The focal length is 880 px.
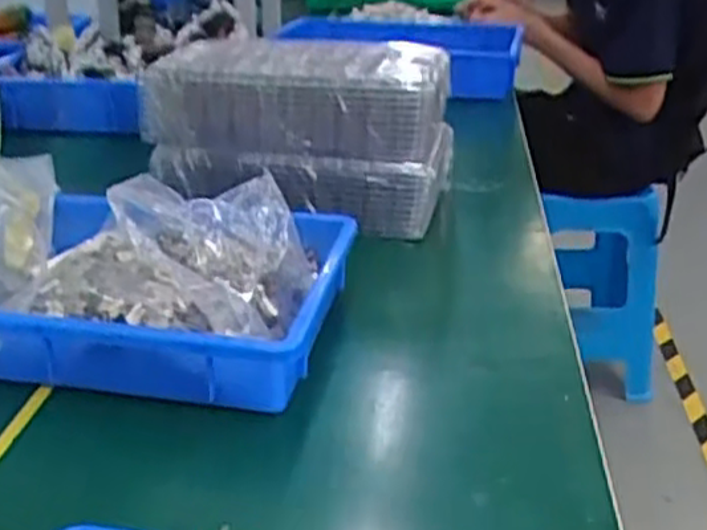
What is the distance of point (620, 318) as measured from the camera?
6.665 ft

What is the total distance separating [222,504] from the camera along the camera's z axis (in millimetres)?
656

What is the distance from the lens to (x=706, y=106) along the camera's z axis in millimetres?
1714

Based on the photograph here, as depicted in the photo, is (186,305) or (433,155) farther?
(433,155)

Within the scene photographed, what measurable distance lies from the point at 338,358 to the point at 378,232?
0.746 feet

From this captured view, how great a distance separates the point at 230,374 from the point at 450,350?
7.71 inches

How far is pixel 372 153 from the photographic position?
0.87m

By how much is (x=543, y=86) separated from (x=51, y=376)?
4.555 feet

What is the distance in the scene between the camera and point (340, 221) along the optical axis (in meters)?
0.78

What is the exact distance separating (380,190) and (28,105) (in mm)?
662

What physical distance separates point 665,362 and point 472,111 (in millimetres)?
987

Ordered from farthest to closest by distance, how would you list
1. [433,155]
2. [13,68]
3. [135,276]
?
[13,68]
[433,155]
[135,276]

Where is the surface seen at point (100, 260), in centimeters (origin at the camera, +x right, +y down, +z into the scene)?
(-20.7, -0.4, 71.2)

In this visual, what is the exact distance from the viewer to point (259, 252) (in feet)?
2.17

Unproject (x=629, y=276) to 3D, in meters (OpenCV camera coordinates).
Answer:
(0.620, 0.025, 2.004)

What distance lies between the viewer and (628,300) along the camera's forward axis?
2.04 metres

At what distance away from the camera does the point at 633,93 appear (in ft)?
5.27

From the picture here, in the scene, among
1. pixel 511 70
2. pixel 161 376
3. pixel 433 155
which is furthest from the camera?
pixel 511 70

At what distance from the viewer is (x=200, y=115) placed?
90.9cm

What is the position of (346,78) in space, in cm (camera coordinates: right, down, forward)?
(-0.7, -18.3, 86.3)

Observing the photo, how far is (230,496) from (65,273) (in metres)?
0.22

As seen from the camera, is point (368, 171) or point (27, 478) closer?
point (27, 478)

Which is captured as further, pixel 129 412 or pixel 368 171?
pixel 368 171
